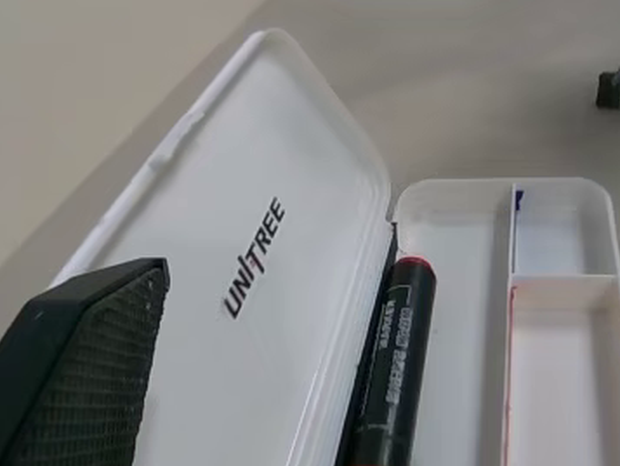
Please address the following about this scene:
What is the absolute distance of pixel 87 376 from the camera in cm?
7.5

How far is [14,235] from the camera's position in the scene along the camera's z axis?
1.208 ft

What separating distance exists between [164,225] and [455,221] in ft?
0.484

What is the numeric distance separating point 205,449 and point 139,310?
9.2cm

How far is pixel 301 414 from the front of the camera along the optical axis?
0.209 m

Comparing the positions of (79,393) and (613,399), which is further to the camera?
(613,399)

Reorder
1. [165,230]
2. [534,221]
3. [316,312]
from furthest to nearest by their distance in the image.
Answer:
1. [534,221]
2. [316,312]
3. [165,230]

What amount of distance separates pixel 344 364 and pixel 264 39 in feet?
0.407

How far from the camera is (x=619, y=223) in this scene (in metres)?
0.275

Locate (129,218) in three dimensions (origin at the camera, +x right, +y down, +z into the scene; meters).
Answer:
(-0.047, -0.004, 0.181)

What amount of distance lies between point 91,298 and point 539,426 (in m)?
0.171

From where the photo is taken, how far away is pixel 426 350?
23.2 centimetres

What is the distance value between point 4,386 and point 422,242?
9.31 inches

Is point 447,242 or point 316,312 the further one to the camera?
point 447,242

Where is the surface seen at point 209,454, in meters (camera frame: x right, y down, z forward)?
(-0.026, 0.057, 0.176)

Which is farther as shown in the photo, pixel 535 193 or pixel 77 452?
pixel 535 193

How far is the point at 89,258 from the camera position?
0.166 m

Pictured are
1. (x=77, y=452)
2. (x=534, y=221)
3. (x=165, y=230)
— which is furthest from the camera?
(x=534, y=221)

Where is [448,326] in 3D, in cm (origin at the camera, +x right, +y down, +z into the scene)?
(5.2, 3.5, 25.1)

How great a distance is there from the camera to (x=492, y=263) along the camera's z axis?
0.891 ft

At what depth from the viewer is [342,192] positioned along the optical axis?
0.900 feet

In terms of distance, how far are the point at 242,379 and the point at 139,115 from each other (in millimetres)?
295

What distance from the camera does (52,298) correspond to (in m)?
0.082
